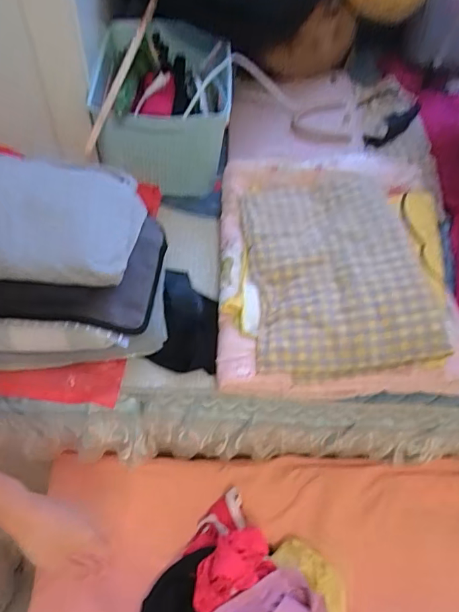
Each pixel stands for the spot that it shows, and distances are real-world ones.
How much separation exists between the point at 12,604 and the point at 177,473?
2.409 ft

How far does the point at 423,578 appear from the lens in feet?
2.235

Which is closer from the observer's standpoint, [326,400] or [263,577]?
[263,577]

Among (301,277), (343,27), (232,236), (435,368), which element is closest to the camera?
(435,368)

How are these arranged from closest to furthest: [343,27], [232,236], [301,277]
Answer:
1. [301,277]
2. [232,236]
3. [343,27]

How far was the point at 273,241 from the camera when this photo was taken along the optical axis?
763mm

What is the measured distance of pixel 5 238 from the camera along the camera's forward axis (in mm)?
604

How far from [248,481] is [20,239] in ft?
1.644

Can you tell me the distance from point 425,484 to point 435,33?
0.878 meters

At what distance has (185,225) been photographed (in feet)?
2.815

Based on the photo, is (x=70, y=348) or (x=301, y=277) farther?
(x=301, y=277)

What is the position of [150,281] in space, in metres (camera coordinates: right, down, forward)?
(-0.110, -0.029, 0.648)

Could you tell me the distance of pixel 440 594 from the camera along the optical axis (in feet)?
2.185

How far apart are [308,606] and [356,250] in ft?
1.635

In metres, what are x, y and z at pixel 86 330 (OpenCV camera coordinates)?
(-0.189, 0.034, 0.600)

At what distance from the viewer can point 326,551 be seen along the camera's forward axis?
2.268 feet

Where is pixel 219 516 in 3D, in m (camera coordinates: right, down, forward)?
(-0.015, 0.326, 0.674)

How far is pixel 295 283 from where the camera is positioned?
0.720 meters

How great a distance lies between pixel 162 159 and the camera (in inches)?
35.72

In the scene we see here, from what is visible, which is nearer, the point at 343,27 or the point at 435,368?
the point at 435,368

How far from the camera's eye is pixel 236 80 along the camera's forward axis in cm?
103.4

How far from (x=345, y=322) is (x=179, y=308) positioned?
250mm

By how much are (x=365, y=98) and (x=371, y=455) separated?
0.720m
